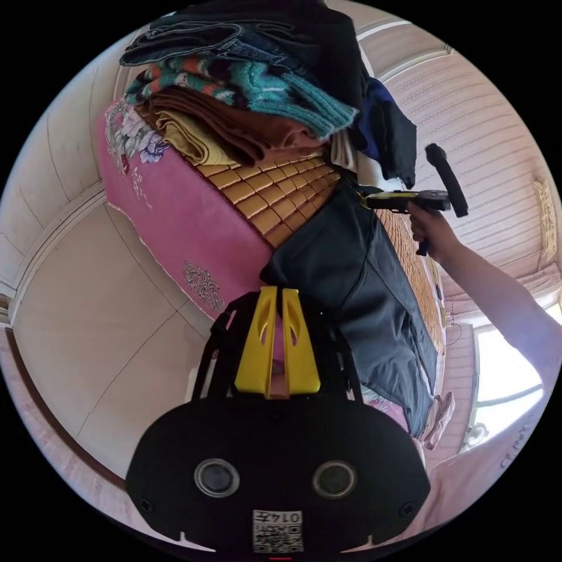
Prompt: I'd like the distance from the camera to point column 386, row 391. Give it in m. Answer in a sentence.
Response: It's roughly 0.287 m from the lens.

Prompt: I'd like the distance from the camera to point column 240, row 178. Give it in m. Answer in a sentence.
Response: It's roughly 0.199 m from the lens.

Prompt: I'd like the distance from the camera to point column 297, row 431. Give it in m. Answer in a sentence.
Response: It's roughly 0.041 m from the lens.

